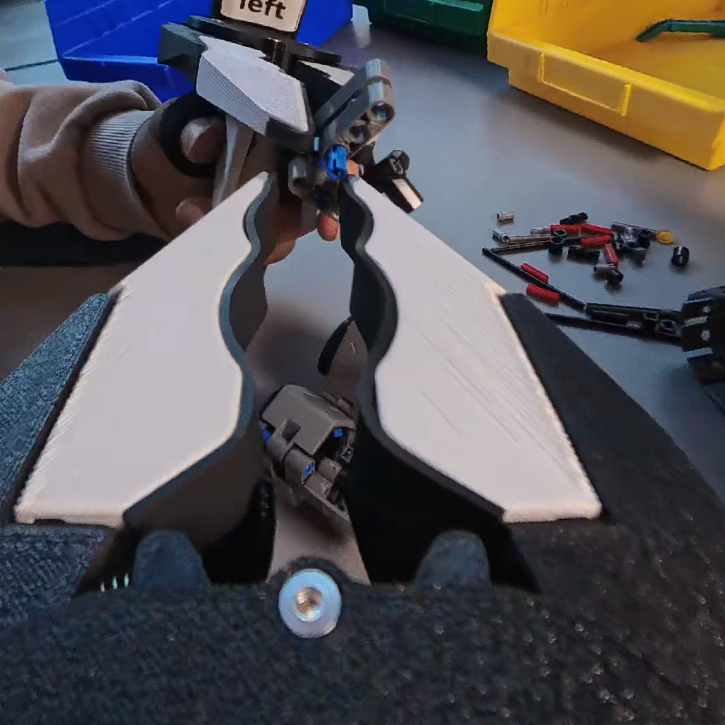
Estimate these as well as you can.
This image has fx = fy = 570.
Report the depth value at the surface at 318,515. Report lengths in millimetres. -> 237 millimetres
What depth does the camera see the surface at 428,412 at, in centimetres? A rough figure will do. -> 8 centimetres
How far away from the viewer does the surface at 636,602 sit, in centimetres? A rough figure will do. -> 6 centimetres
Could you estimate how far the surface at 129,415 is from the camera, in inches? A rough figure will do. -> 3 inches
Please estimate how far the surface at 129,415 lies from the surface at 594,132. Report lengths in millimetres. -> 428 millimetres
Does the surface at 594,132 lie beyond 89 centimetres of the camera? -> no
